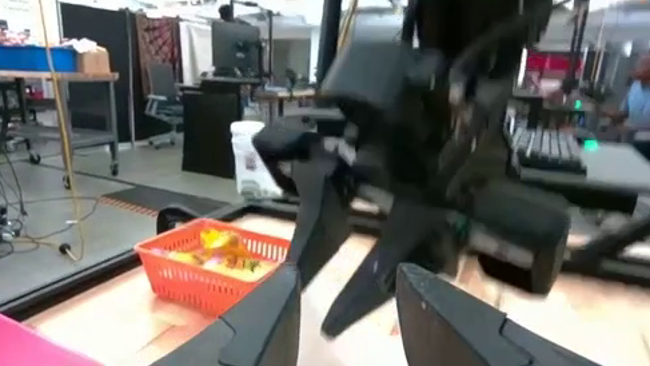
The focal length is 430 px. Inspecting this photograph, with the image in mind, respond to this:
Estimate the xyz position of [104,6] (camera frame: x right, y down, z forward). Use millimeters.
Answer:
(-2274, -1822, 4446)

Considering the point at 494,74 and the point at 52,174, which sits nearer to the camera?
the point at 494,74

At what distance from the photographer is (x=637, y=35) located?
353.6 centimetres

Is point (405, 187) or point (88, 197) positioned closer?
point (405, 187)

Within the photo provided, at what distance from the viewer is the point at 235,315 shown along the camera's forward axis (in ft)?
0.242

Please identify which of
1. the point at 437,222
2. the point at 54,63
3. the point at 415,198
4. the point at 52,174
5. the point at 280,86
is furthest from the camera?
the point at 280,86

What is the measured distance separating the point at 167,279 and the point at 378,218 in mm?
351

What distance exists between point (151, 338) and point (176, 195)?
3539mm

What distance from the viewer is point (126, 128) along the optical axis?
477.5 cm

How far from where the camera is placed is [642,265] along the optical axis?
556mm

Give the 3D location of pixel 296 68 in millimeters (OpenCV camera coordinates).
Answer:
(-317, -1264, 4871)

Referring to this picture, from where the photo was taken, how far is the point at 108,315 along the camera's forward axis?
0.412 meters

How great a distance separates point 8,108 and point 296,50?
292.3 cm

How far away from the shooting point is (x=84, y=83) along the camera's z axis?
407.8cm

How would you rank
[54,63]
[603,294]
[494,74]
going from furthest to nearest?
[54,63]
[603,294]
[494,74]

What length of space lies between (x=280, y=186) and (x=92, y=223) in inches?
123.46

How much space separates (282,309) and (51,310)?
0.442 metres

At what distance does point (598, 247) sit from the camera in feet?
1.784

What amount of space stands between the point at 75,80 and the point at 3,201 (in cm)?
137.6

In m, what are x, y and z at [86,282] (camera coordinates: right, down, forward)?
(-0.262, 0.109, 0.458)

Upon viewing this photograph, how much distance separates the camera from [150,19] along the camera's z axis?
5.011 meters

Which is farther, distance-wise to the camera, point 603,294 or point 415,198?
point 603,294

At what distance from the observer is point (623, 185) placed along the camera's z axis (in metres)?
0.805
